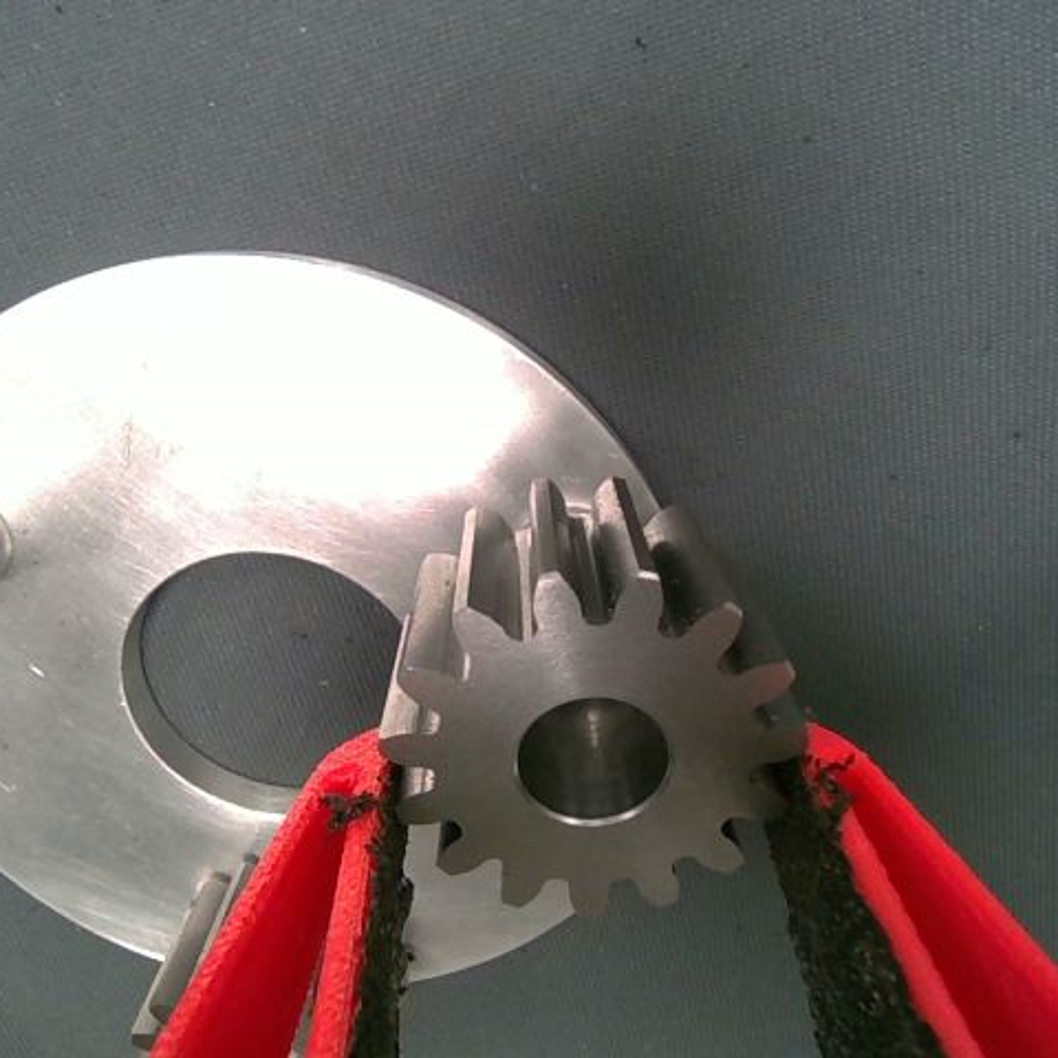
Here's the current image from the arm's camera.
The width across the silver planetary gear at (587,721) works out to 3.8 cm.
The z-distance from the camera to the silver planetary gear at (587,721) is 9.0 cm.
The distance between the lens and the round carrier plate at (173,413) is 11.9 cm.
